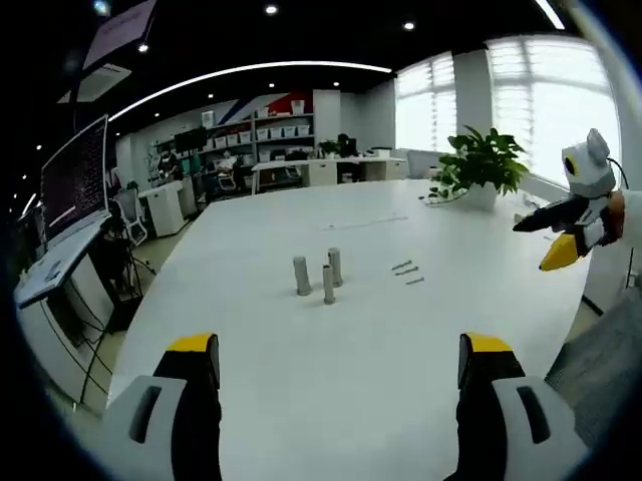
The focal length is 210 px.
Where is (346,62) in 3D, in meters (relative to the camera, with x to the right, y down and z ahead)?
(0.237, -3.695, 3.137)

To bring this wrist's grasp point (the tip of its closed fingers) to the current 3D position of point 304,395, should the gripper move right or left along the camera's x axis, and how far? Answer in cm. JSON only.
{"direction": "left", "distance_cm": 4.0}

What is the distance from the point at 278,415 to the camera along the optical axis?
17.3cm

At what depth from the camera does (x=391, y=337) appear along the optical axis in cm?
30.4

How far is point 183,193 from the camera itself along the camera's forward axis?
3119 millimetres

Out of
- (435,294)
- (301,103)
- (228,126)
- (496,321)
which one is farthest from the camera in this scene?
(301,103)

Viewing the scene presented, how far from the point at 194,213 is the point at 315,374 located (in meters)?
4.114

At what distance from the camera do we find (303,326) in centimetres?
32.7

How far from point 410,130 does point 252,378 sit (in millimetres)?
4656

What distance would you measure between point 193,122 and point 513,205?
6537 mm

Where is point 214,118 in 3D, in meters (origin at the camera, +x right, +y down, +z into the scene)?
(-3.128, -3.246, 4.127)

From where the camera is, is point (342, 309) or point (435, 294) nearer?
point (342, 309)

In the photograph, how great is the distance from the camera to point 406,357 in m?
0.262

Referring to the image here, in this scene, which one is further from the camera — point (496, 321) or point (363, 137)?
point (363, 137)

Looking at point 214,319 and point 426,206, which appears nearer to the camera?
point 214,319

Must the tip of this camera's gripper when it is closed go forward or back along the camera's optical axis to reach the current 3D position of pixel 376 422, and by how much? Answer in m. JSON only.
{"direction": "forward", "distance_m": 0.053}

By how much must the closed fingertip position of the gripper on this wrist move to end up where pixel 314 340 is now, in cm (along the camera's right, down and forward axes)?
(-3.5, 8.8, 18.3)

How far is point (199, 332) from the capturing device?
27.9 cm

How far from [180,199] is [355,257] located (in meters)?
3.950

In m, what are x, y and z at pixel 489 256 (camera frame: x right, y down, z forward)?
(0.560, 0.044, 0.623)

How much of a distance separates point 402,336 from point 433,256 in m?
0.394

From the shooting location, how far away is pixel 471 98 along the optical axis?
2.019 metres

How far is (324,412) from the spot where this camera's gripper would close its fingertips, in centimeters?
14.8

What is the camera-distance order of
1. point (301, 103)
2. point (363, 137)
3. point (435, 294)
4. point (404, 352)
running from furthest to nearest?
point (363, 137)
point (301, 103)
point (435, 294)
point (404, 352)

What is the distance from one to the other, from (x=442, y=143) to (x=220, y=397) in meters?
3.905

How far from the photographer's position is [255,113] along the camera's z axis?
448.2cm

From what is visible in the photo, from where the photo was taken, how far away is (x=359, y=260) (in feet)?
1.933
